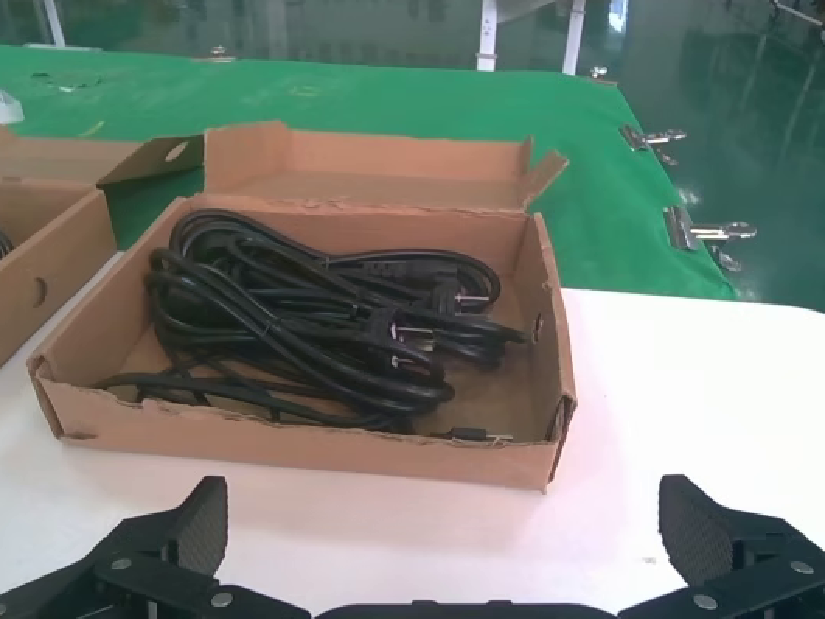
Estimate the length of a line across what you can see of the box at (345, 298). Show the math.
Actual span ~ 24.1 cm
Edge pixels: (104, 276), (564, 318)
Span in pixels = sqrt((564 - 104)**2 + (318 - 276)**2) = 462 px
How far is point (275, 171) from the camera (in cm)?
55.8
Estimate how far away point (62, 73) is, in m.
0.849
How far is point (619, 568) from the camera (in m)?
0.243
